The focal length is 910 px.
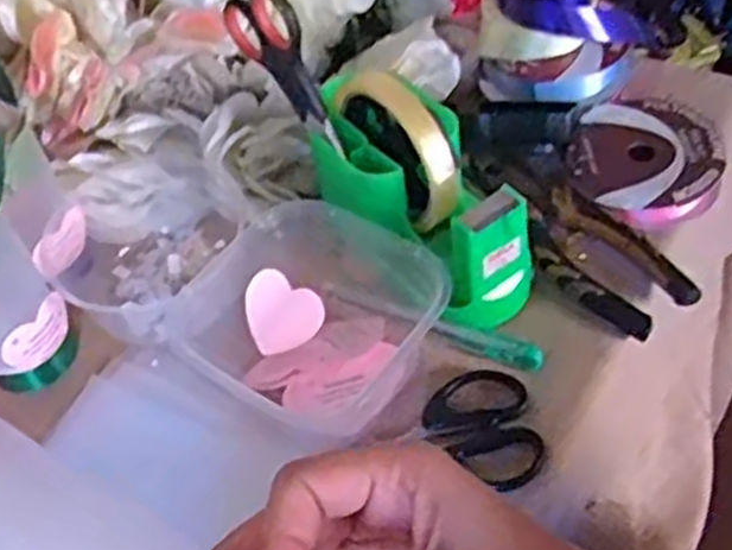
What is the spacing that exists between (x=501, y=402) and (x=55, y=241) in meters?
0.265

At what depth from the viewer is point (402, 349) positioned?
47.2 cm

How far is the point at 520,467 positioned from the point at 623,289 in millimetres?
121

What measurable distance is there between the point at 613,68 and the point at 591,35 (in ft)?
0.090

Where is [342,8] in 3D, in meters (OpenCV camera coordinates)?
(-0.016, -0.181, 0.619)

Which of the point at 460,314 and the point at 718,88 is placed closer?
the point at 460,314

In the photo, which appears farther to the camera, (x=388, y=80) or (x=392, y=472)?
(x=388, y=80)

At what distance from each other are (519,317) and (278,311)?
0.430 ft

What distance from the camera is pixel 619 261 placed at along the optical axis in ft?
1.699

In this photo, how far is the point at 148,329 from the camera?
51.4 centimetres

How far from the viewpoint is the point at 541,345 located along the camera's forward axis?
0.486 m

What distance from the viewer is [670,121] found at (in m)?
0.564

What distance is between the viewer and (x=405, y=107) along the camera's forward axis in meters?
0.467

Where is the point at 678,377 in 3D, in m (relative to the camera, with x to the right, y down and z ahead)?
(0.193, 0.063, 0.560)

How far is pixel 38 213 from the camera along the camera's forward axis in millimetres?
511

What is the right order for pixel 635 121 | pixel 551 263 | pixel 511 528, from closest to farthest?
pixel 511 528 → pixel 551 263 → pixel 635 121

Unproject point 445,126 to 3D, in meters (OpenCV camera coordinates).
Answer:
(0.043, -0.080, 0.491)

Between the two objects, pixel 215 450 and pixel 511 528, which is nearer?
pixel 511 528

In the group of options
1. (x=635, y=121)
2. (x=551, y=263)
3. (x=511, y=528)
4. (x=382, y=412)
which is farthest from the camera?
(x=635, y=121)

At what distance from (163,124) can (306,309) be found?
0.524ft

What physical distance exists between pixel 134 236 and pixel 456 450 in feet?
0.804

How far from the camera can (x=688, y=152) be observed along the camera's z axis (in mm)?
540

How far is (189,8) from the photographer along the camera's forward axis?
0.533m
